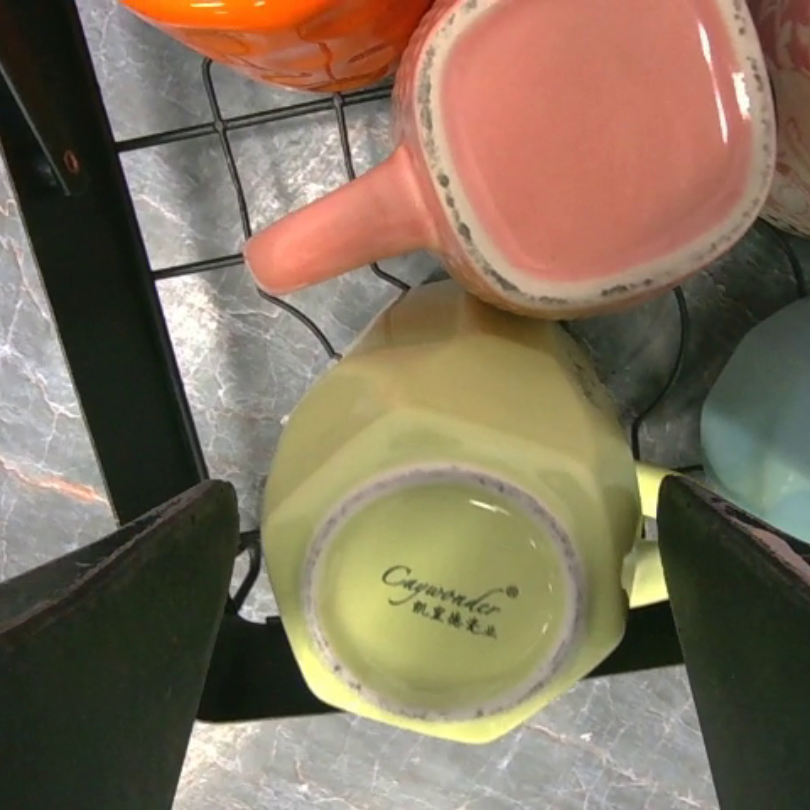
- If a robot asked for the item further left, in the camera's view, chose wrongly, which did it take, the orange cup @ (x=282, y=34) or the upside-down yellow cup @ (x=451, y=557)?
= the upside-down yellow cup
- With the origin at the upside-down yellow cup @ (x=451, y=557) and x increasing to the left in the image, is the orange cup @ (x=282, y=34)'s x coordinate positive or negative?
= positive
